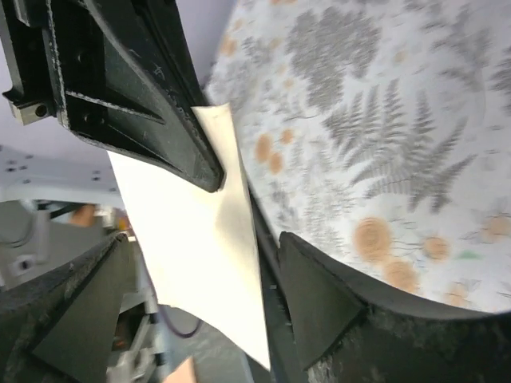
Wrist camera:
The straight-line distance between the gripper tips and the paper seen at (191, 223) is 2.6 centimeters.
